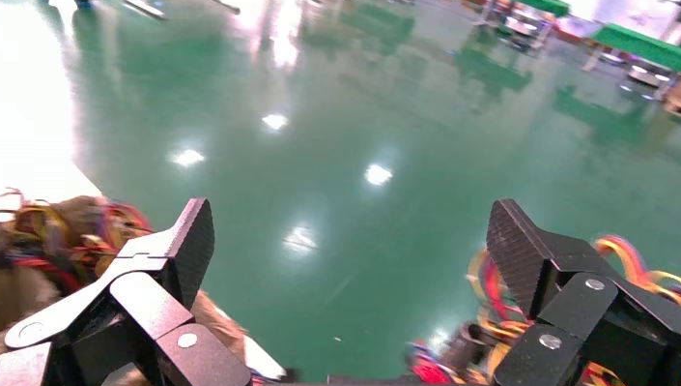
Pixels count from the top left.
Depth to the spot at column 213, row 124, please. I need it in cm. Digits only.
209.9
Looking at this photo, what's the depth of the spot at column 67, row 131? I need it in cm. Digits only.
182.0
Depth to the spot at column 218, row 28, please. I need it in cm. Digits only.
300.6
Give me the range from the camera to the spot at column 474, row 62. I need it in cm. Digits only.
350.7
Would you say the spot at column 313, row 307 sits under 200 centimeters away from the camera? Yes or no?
Yes
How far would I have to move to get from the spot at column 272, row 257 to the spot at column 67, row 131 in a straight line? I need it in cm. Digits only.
113.8
